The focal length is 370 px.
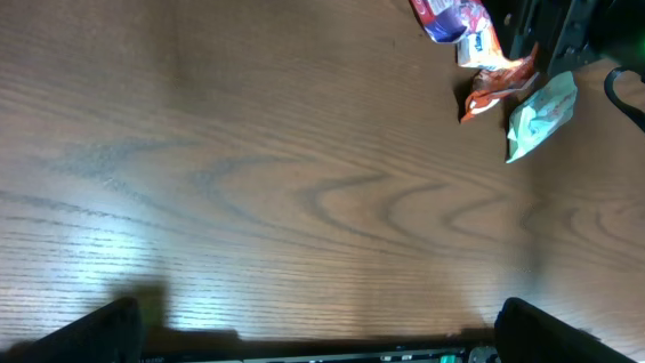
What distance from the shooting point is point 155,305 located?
13.71 inches

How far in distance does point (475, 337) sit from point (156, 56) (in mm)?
529

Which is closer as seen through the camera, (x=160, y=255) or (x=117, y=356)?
(x=117, y=356)

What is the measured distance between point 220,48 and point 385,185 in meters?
0.229

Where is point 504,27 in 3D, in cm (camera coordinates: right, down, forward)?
(12.5, -10.6, 25.7)

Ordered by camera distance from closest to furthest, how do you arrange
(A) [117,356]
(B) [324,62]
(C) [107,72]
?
(A) [117,356] < (C) [107,72] < (B) [324,62]

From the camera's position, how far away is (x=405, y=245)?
0.455m

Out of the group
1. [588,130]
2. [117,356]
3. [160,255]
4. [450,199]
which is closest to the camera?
[117,356]

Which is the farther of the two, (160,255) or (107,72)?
(160,255)

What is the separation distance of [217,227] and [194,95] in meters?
0.128

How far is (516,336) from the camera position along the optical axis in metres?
0.086

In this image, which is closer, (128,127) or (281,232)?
(128,127)

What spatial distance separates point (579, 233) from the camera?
58.5 cm

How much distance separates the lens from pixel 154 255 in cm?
34.3

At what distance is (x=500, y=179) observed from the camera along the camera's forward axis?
1.650 ft

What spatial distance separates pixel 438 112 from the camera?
45.0 cm

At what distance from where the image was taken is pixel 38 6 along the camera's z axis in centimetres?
28.7

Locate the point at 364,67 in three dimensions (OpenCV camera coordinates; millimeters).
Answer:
(45, -123, 404)

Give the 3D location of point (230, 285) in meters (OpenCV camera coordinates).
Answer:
(-0.095, 0.107, 0.375)

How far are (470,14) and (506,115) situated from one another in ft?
0.550

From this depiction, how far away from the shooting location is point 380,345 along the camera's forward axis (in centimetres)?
45.9

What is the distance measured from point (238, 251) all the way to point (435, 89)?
11.53 inches

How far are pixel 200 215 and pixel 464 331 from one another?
39.3 centimetres
